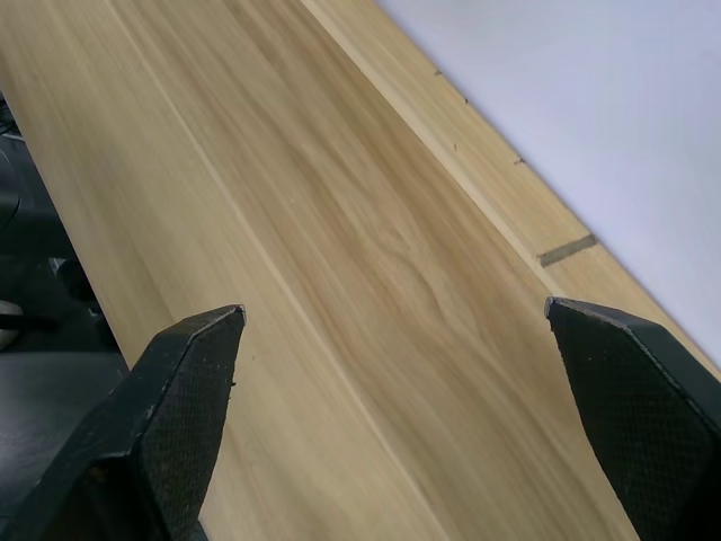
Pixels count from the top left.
(1) What depth would a depth sensor at the camera report for the surface at column 377, row 206? No need to be exact. Use a full sentence.
Solution: The z-distance from the camera to the surface at column 377, row 206 is 12 inches.
(2) Depth estimate for the surface at column 497, row 246, please. No need to be exact. Use a full sentence.
Solution: In camera coordinates, the surface at column 497, row 246 has a depth of 11 inches.
(3) Could you check which is nearer to the camera, the surface at column 650, row 380 or the surface at column 374, row 486? Use a full sentence.
Solution: Comparing the surface at column 650, row 380 and the surface at column 374, row 486, the smaller distance from the camera belongs to the surface at column 650, row 380.
